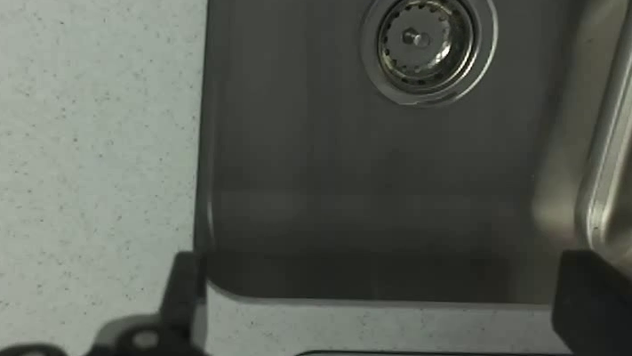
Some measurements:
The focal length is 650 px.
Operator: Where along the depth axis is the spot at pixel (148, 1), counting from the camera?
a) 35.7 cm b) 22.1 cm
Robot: a
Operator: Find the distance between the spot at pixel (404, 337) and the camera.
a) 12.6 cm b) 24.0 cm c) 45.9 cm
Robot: c
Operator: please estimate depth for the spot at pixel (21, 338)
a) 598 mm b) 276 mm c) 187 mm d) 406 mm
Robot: d
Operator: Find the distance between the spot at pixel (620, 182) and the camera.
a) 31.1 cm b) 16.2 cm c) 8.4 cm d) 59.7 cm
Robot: d
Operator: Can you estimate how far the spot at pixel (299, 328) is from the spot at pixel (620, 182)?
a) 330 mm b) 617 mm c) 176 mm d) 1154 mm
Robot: a
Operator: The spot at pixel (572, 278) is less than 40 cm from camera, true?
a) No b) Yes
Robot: b
